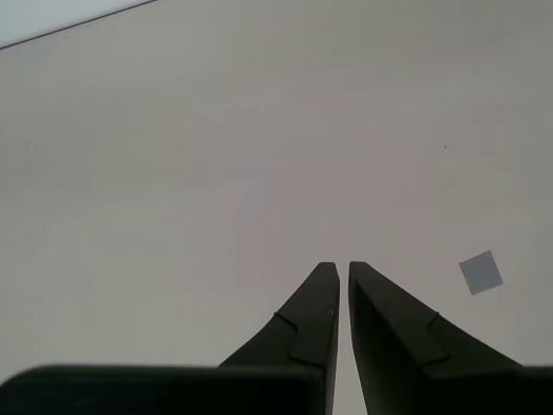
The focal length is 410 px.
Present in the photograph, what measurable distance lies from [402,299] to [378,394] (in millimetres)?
18

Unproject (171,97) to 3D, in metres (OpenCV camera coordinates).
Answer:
(-0.085, -0.089, 0.339)

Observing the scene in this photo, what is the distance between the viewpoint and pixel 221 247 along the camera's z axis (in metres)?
0.310

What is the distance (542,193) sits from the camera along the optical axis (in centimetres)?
28.2

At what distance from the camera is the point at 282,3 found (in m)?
0.342

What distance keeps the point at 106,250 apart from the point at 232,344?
0.122 meters

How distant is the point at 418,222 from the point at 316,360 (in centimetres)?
25.4

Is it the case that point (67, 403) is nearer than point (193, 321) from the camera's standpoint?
Yes

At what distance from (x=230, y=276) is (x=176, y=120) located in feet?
0.433

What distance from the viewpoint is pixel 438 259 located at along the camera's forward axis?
28.3cm

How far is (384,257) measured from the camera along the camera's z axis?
28.9 cm

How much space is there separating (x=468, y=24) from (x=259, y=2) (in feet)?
0.557

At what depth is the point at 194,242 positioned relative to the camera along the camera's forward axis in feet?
1.030

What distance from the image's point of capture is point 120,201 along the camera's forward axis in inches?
12.93

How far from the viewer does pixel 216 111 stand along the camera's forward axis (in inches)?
13.05

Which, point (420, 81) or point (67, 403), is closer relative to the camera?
point (67, 403)

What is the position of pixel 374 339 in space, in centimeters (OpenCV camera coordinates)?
(1.8, 2.5, 7.7)

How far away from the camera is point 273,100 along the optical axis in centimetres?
32.6

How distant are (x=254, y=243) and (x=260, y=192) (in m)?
0.039

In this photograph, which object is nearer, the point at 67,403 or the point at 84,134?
the point at 67,403

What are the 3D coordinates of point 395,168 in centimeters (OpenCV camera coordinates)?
(8.8, -2.9, 30.2)
